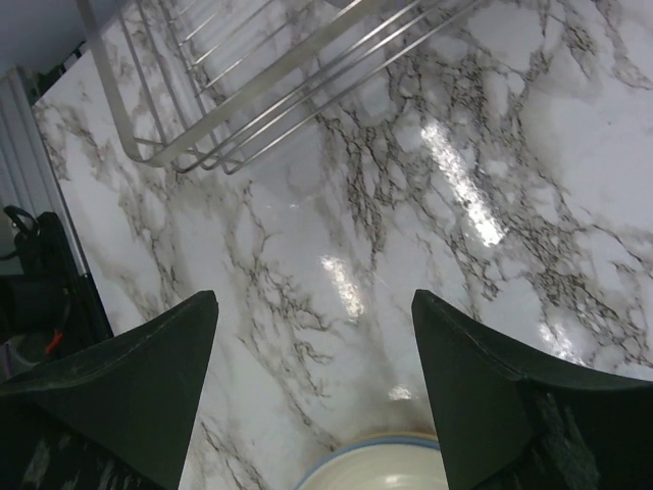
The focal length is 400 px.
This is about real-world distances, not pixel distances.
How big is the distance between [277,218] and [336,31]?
0.170 metres

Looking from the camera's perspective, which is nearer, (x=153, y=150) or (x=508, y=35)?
(x=508, y=35)

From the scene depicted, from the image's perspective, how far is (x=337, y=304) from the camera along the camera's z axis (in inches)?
13.00

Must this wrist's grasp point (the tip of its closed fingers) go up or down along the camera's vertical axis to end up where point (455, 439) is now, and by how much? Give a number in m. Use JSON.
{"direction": "down", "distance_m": 0.028}

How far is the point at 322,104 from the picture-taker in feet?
1.111

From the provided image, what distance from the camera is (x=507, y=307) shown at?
0.283 meters

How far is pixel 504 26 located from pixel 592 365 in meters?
0.245

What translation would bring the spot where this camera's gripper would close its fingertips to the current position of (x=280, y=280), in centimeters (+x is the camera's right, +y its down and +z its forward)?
(-3.7, 0.9, 20.1)

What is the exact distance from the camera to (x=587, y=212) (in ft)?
0.874

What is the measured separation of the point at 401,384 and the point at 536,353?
23.9 cm

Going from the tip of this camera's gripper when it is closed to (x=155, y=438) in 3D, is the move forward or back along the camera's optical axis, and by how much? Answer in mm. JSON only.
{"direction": "back", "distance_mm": 52}

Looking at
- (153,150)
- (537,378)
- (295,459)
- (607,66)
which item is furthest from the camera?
(153,150)

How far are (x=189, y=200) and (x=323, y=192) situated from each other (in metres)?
0.141

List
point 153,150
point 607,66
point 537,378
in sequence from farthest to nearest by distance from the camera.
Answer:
point 153,150 → point 607,66 → point 537,378

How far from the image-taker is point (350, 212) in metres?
0.328

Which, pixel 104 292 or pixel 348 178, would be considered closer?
pixel 348 178

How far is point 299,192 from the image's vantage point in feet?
1.131

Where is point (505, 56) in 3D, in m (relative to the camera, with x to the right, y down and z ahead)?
(0.128, -0.138, 0.287)

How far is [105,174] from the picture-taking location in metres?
0.431

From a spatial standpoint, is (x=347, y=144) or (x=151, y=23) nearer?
(x=347, y=144)

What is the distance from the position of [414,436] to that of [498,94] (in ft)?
0.824

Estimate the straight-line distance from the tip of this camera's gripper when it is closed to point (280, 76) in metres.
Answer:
0.148

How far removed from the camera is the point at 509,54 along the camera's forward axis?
0.938 feet

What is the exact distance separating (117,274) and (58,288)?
73 mm

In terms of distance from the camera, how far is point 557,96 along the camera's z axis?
0.900 feet

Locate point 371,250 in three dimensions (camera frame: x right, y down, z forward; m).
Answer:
(0.034, 0.003, 0.321)

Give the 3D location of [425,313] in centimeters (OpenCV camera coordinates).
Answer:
(3.1, 2.1, 12.8)
